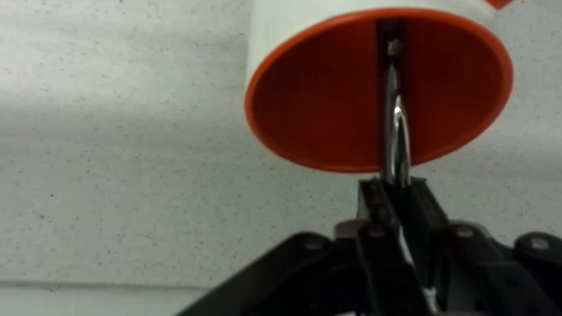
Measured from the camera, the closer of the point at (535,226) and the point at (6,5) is the point at (6,5).
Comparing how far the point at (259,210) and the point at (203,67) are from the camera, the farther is the point at (259,210).
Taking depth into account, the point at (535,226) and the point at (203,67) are 29.2 cm apart.
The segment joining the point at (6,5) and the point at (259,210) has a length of 19.5 cm.
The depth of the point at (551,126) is 31.0 cm.
